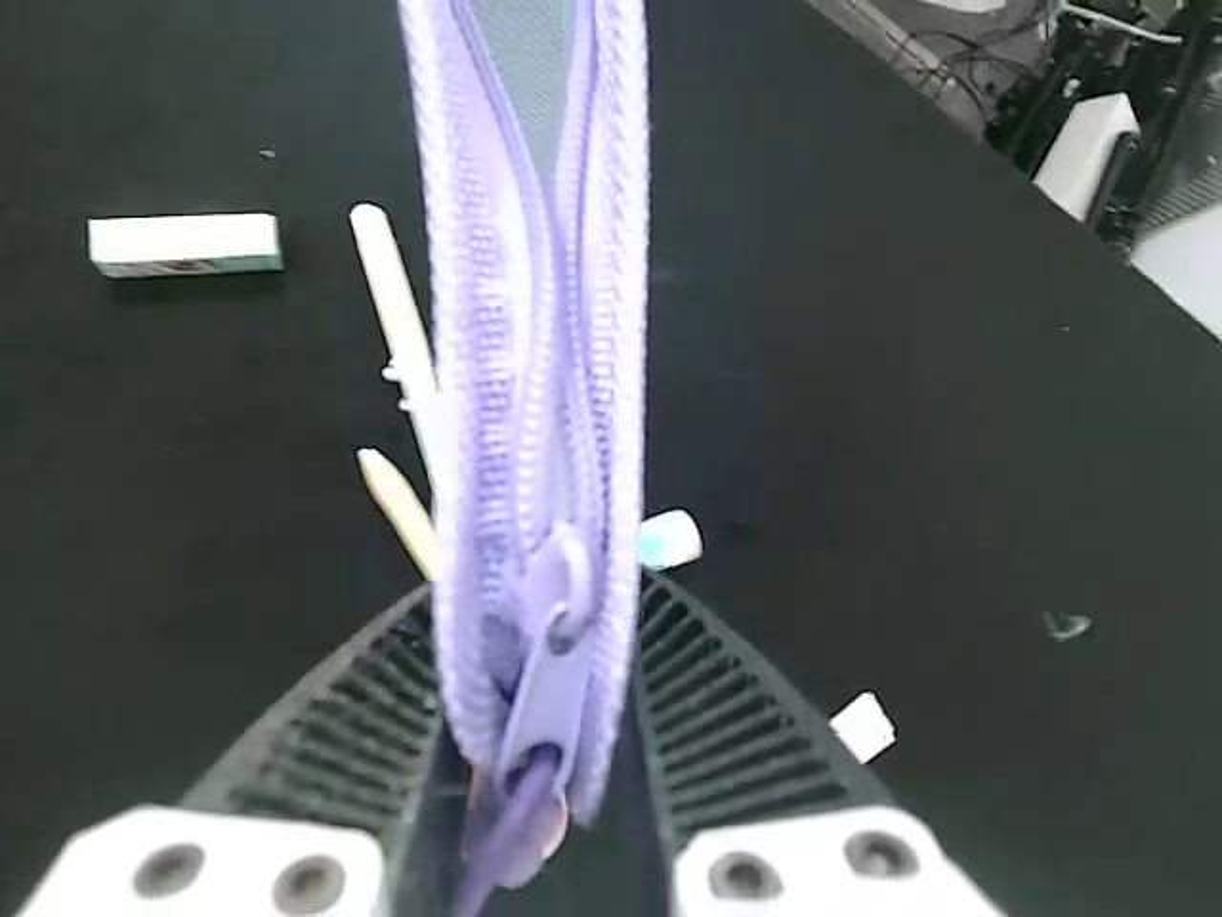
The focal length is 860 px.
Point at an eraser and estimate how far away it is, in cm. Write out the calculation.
Position in the image: (184, 241)
Endpoints: (183, 216), (186, 275)
Span in pixels = √((186 - 183)² + (275 - 216)²) = 59 px
Physical span ≈ 2.2 cm
Distance = focal length × physical span / span in pixels = 860 × 2.2 / 59 = 32.1 cm
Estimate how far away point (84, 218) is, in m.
0.326
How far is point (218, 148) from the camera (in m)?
0.342
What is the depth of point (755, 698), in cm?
9.9
